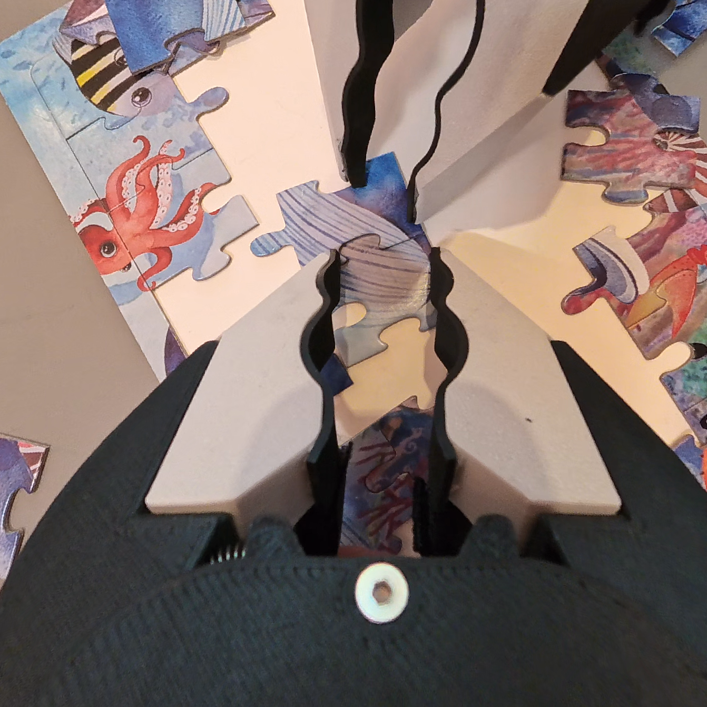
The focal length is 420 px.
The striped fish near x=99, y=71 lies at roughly 160 millimetres from the camera.
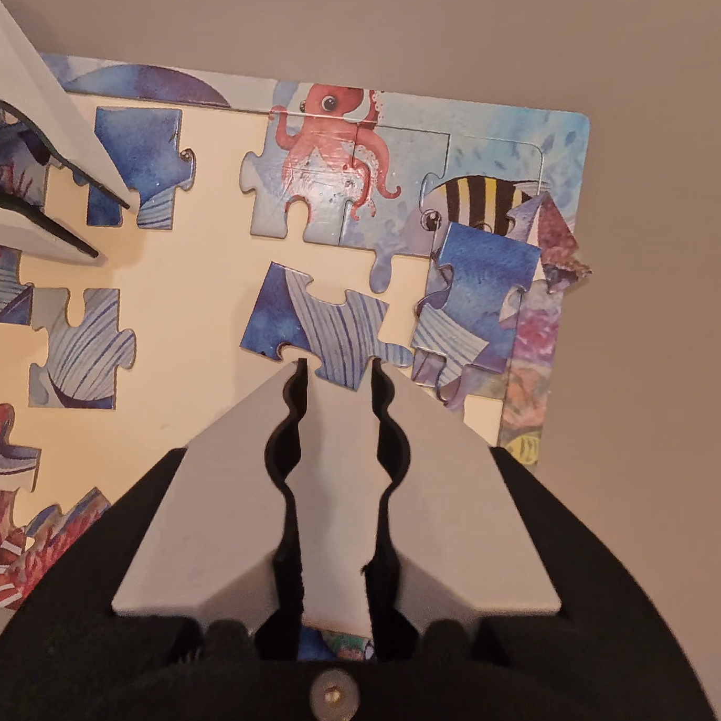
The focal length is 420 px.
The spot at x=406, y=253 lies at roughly 163 millimetres from the camera.
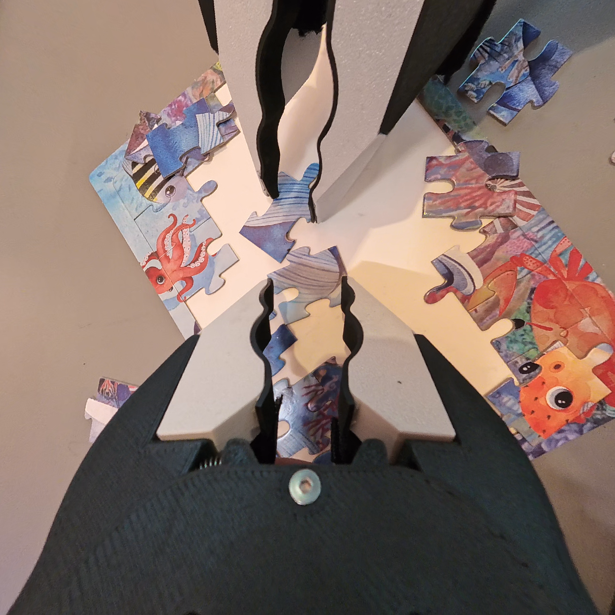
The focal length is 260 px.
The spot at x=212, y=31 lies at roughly 97 millimetres from the camera.
